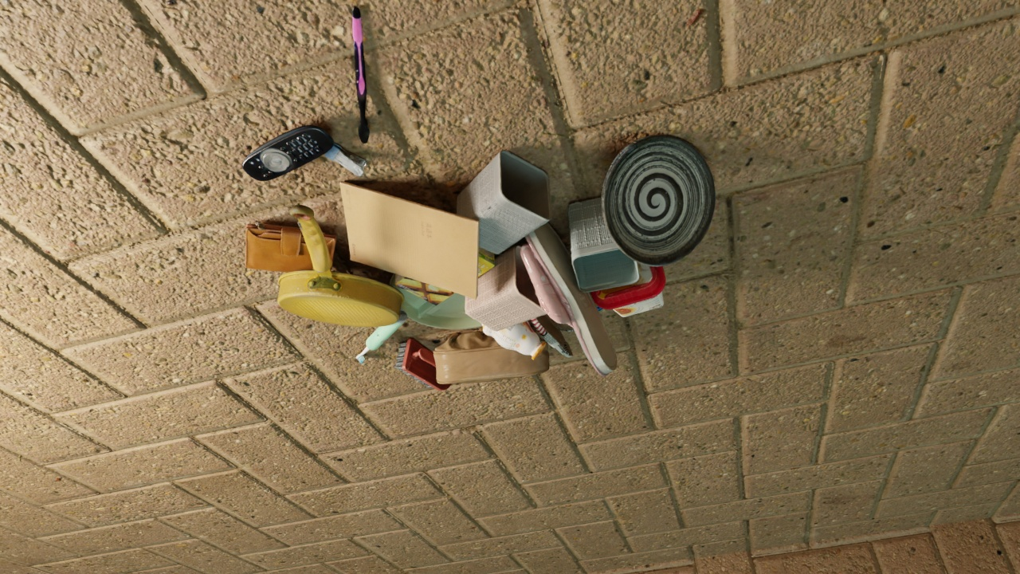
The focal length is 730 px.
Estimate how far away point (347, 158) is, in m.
0.97
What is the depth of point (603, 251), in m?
1.03
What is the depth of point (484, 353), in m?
1.26
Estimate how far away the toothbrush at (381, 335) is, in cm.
131.2
